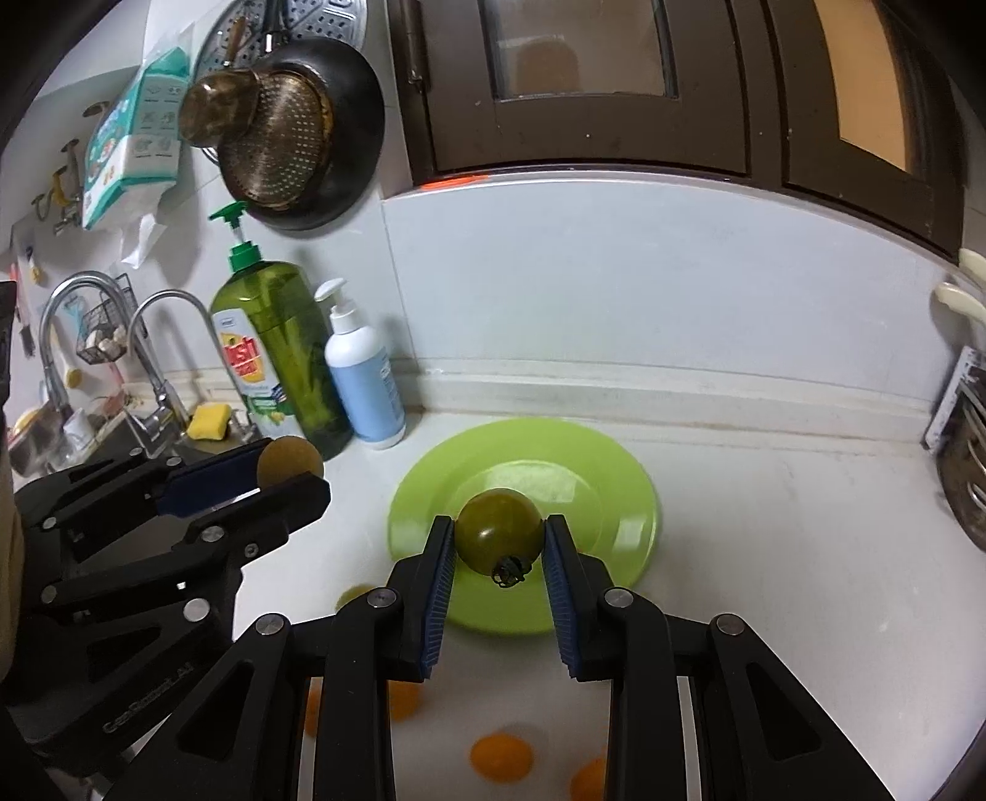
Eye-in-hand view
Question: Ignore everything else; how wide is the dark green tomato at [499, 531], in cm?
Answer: 3

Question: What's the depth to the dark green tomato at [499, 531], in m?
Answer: 0.11

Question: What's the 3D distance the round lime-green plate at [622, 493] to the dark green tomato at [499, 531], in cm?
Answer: 22

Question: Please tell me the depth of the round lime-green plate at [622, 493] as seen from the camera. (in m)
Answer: 0.30

